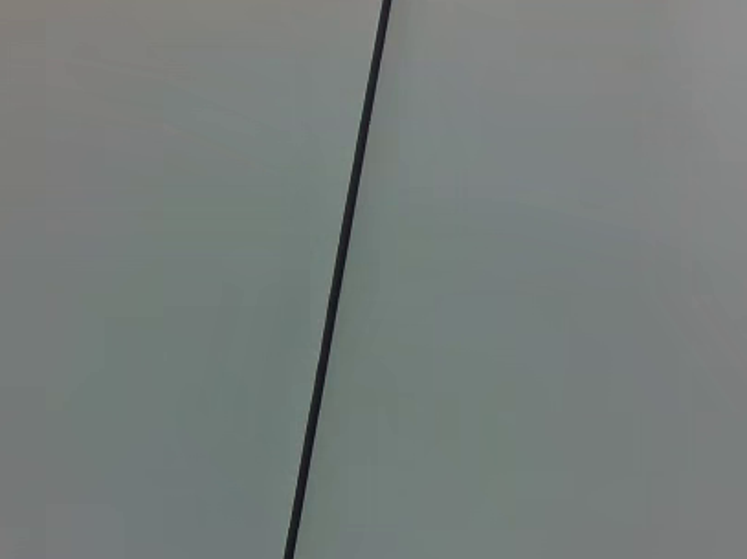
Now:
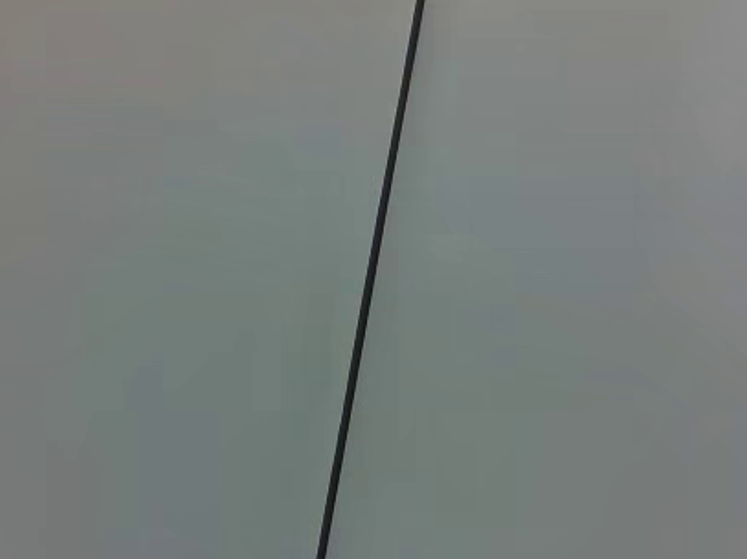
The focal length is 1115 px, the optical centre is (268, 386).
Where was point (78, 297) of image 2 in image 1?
[21, 215]
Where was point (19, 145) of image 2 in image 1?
out of view
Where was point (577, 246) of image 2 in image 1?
[580, 159]
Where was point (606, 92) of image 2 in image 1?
out of view
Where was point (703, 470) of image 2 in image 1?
[716, 406]
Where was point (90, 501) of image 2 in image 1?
[39, 445]
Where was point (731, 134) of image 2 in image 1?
out of view
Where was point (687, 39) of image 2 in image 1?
out of view
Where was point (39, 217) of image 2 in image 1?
out of view
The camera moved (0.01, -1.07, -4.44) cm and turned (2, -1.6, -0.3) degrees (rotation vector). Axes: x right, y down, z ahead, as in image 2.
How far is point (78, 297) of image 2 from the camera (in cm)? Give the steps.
Match in image 1: (21, 215)
Lens distortion: small
Without the rotation = (21, 215) rotated by (-2, 1.6, 0.3) degrees = (55, 254)
Parallax in y = 254 - 297 = -43 px
Pixels from centre = 254 - 386 = -132 px
Depth = (focal length * move down - pixels from centre * move ahead) / parallax = (1115 * (-1.07) - (-132) * (-4.44)) / (-43) = (-1193.05 - 586.08) / (-43) = -1779.13 / (-43) = 41.4 cm
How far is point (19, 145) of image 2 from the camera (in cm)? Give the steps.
Match in image 1: out of view, so can't triangulate
Depth by eye ≈ 42.0 cm
